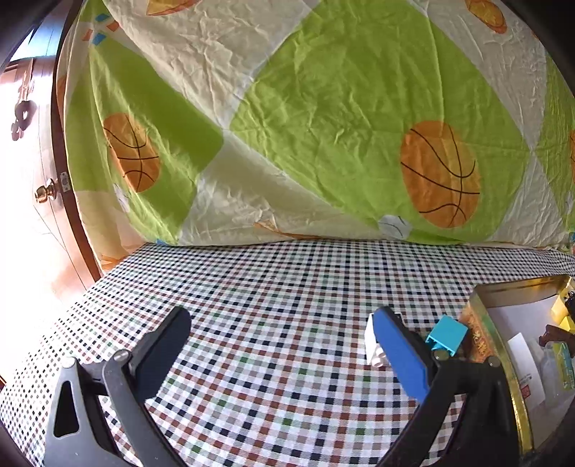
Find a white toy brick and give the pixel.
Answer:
(374, 347)

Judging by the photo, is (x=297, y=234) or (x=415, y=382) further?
(x=297, y=234)

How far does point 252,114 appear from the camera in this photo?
25.9 cm

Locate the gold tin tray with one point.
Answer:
(482, 316)

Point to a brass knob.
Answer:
(47, 192)

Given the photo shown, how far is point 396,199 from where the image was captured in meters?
0.28

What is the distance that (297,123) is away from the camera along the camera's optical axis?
25.5 cm

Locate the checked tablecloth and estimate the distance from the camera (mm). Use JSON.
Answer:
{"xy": [273, 287], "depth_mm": 280}

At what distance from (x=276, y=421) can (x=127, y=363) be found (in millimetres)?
126

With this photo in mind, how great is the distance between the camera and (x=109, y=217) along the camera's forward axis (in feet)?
1.34

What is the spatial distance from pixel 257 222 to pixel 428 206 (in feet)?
0.90

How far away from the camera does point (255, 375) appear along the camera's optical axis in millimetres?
169

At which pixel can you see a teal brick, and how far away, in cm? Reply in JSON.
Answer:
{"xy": [447, 338], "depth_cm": 13.7}

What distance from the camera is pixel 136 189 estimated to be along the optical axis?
323 millimetres

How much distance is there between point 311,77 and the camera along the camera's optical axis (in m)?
0.22

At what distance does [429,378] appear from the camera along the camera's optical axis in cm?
5.3

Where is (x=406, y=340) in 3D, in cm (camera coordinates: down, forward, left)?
(3.9, 7.5, -5.2)

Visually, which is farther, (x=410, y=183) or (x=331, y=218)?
(x=331, y=218)

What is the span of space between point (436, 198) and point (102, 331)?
1.661 ft

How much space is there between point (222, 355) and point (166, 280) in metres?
0.18

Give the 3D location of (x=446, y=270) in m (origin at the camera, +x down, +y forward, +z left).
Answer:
(0.038, 0.260, -0.248)
